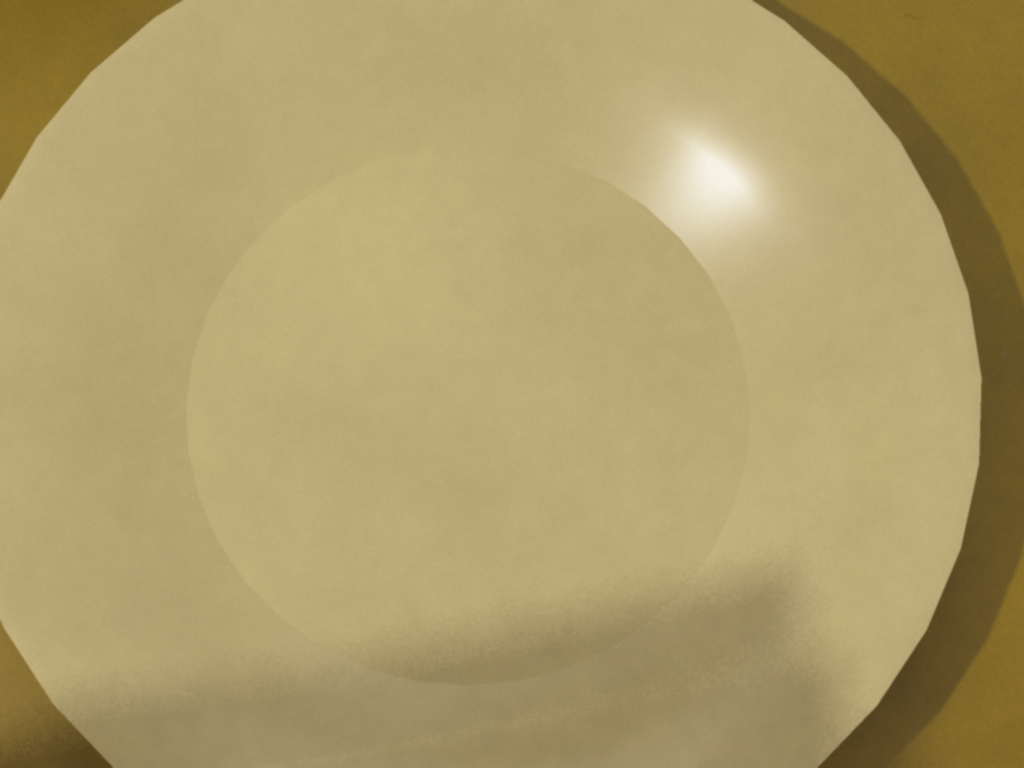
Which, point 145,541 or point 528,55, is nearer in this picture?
point 145,541

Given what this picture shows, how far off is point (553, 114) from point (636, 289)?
0.041m

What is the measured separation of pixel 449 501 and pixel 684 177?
8.4 centimetres

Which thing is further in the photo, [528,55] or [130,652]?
[528,55]

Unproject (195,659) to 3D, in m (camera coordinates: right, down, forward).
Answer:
(-0.061, 0.053, 0.454)

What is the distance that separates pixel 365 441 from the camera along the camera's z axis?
1.562 ft

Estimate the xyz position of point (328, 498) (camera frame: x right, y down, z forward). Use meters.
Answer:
(-0.037, 0.023, 0.472)

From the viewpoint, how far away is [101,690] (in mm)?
443

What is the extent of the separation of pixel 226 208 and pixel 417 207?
0.129ft

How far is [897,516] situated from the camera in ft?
1.500

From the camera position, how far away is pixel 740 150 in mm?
487

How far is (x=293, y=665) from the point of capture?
459 millimetres

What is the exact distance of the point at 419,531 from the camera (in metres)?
0.470

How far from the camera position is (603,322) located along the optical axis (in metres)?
0.484

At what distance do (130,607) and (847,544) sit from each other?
13.9 centimetres

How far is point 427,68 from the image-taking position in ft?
1.622

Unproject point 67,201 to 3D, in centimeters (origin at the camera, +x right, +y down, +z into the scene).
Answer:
(-8.9, -3.7, 47.4)

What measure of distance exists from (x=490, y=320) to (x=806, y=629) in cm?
9.1

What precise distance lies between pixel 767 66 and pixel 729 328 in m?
0.054

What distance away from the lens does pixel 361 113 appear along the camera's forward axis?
49.4 centimetres
